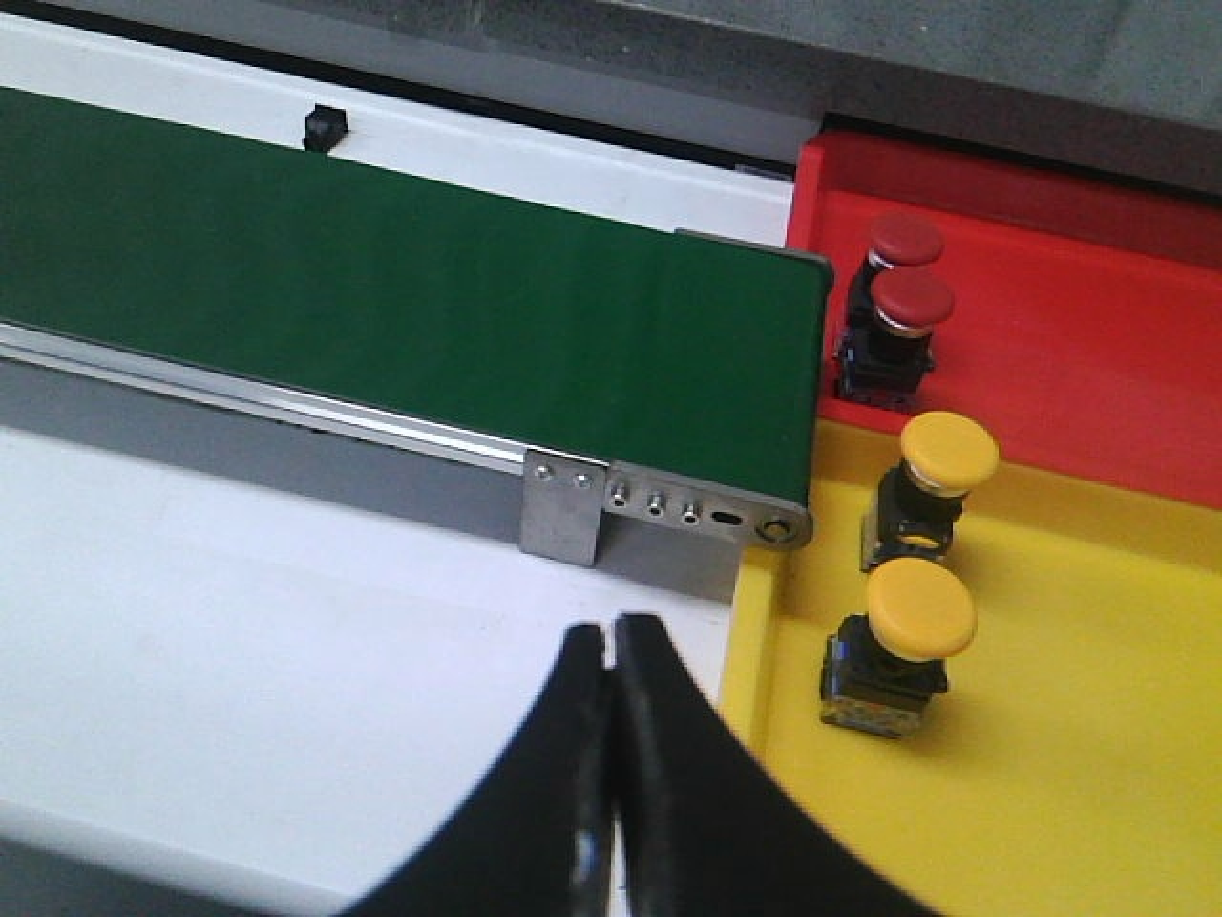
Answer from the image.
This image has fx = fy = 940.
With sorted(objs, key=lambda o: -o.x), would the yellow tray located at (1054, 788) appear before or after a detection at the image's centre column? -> Before.
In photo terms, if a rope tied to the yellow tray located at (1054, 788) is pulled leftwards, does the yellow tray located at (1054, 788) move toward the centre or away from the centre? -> Toward the centre.
